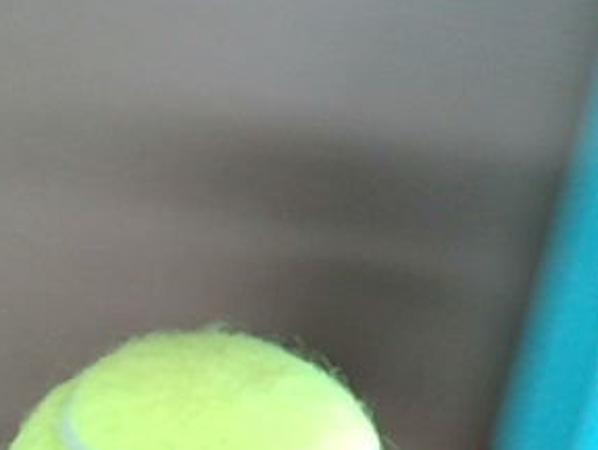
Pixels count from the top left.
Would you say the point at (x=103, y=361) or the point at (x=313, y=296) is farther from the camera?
The point at (x=313, y=296).
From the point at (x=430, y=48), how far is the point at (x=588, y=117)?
6.8 cm.
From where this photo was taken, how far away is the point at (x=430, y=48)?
30.9 cm.
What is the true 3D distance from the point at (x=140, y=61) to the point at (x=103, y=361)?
19.4 cm.
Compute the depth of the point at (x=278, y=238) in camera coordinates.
32.7 cm.
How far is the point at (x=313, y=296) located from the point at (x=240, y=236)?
3.9 cm.
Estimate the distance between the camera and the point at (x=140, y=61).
30.9 cm.
